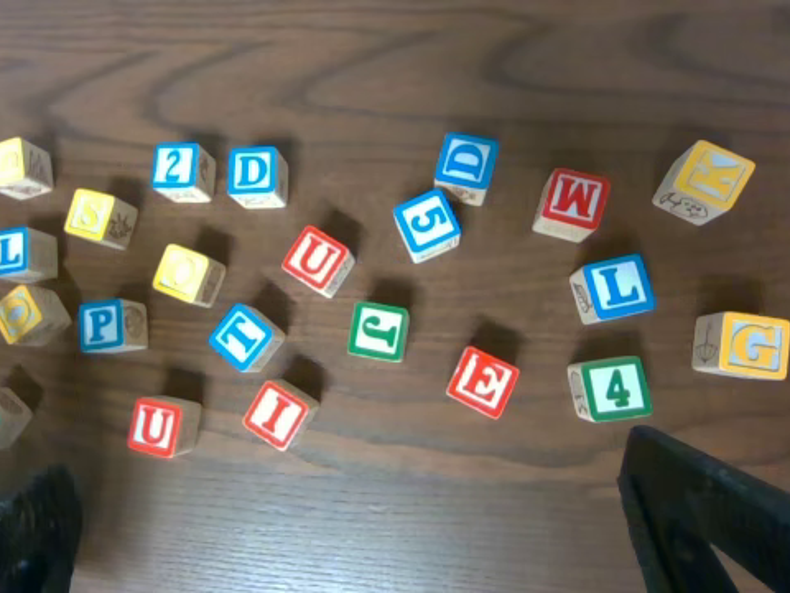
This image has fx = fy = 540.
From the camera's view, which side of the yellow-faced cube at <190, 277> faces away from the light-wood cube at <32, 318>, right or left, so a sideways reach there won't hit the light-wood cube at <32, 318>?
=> right
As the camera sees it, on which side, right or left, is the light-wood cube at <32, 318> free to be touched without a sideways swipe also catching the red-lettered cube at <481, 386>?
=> left
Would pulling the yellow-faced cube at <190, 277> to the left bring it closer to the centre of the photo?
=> no
